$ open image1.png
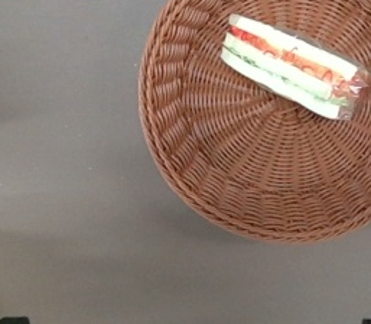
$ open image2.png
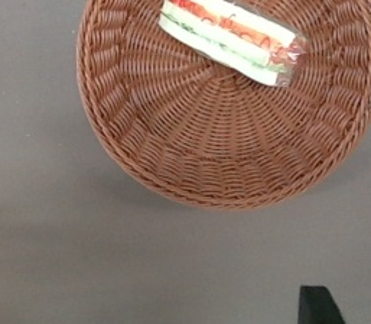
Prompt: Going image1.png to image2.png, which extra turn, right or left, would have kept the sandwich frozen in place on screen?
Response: left

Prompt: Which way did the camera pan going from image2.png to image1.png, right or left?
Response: left

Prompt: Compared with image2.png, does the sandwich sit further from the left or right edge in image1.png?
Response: left

